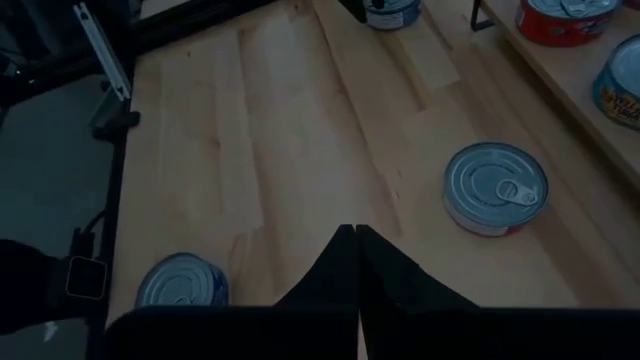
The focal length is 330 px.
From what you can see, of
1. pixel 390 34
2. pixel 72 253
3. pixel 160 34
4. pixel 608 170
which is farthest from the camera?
pixel 160 34

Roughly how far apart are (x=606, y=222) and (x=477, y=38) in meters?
0.264

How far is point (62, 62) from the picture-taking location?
23.36 inches

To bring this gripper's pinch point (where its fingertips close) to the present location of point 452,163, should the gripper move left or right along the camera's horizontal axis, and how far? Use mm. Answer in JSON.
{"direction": "right", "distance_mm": 112}

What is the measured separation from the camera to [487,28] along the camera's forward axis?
422mm

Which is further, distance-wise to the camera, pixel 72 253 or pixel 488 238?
pixel 72 253

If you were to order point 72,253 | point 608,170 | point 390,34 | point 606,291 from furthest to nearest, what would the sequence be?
point 390,34 → point 72,253 → point 608,170 → point 606,291

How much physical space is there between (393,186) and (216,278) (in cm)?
20.3

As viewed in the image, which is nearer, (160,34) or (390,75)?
(390,75)

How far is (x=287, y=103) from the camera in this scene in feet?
1.452

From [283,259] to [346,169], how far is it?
4.76 inches

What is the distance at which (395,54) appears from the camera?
43.8 cm

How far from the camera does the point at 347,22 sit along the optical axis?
49.4 centimetres

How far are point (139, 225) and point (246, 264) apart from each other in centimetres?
16.2

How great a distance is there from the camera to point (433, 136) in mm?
364

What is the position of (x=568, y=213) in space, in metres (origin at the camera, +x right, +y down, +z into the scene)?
(0.223, 0.028, 0.293)

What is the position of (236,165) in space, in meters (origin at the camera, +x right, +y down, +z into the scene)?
(-0.109, -0.021, 0.411)

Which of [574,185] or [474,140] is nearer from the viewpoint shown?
[574,185]

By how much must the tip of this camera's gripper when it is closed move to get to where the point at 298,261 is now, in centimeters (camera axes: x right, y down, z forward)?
(-3.6, 6.2, 22.3)

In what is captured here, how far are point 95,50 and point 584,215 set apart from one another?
68.4 centimetres

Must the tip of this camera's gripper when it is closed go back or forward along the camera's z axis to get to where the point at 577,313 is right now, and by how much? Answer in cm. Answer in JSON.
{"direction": "back", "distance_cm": 7.5}

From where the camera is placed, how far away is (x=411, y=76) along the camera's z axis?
413mm

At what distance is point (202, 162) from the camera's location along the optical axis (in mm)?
428

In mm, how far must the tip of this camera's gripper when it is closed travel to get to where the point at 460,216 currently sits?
218

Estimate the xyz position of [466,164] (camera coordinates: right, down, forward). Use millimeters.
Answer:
(135, -17, 305)

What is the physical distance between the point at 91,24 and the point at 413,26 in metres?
0.494

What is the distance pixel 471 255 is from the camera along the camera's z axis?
29.6 centimetres
